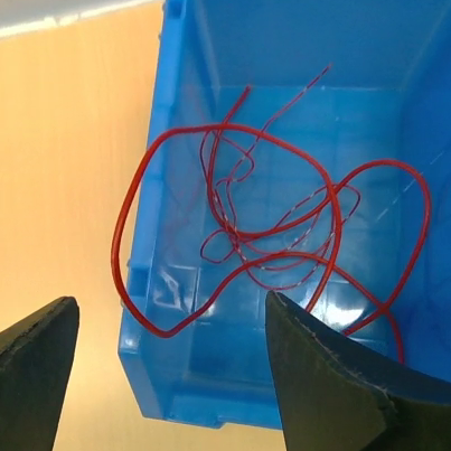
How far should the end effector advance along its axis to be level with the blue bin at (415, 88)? 6.3 in
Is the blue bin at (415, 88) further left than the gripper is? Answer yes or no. No
